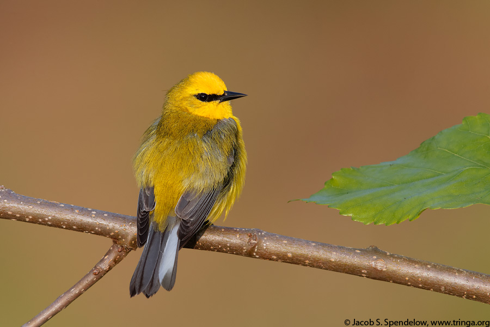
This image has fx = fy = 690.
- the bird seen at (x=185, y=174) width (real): 0.053 m
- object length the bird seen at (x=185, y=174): 0.108 m
